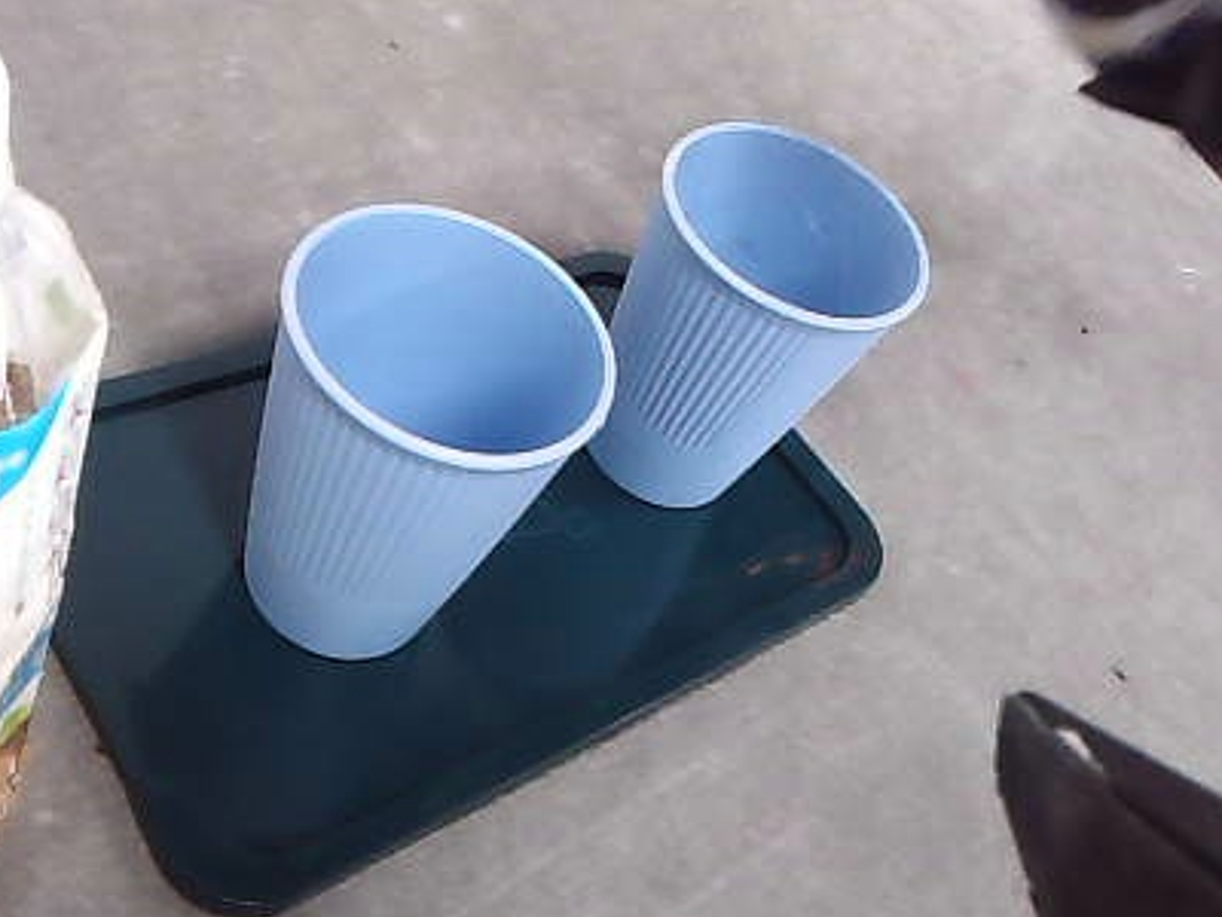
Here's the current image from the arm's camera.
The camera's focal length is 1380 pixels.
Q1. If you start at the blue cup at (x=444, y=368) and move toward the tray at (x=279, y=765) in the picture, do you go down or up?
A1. down

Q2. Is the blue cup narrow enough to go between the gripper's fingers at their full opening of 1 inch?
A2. no

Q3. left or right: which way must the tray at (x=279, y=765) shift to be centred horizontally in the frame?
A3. right

